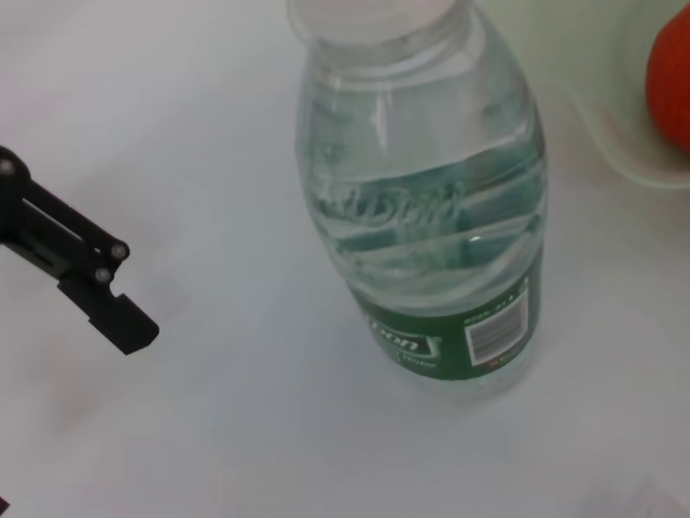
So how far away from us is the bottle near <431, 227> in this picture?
14.5 cm
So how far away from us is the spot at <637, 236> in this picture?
25.2 cm
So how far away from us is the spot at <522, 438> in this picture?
22.6 cm
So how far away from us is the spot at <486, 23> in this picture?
32.0 cm
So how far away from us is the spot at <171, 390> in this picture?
26.6 cm
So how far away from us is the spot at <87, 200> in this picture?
32.6 cm
